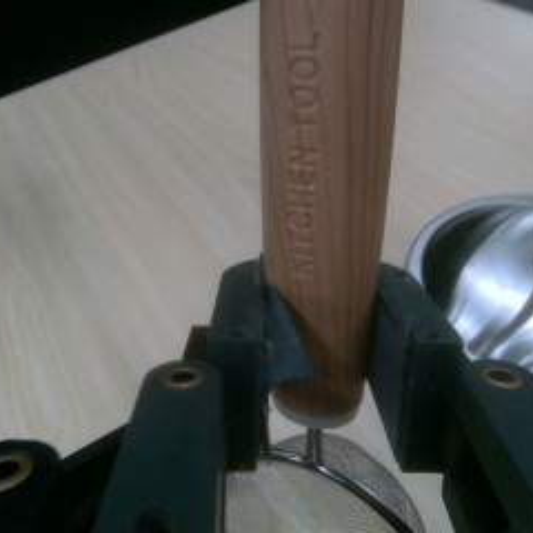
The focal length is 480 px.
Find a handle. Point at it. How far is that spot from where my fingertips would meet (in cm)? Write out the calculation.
Where the fingertips would meet: pixel (306, 294), depth: about 11.2 cm
Handle: pixel (329, 45), depth: about 6.9 cm
Ahead = object depth - fingertip depth = 6.9 - 11.2 = -4.3 cm
Right of the fingertips: about 0.0 cm
Down from the fingertips: about -3.8 cm
Total distance = sqrt(ahead^2 + right^2 + down^2) = sqrt((-4.3)^2 + 0.0^2 + (-3.8)^2) = 5.7 cm
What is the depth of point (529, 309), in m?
0.26
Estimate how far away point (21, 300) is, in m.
0.31
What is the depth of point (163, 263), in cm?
31.7
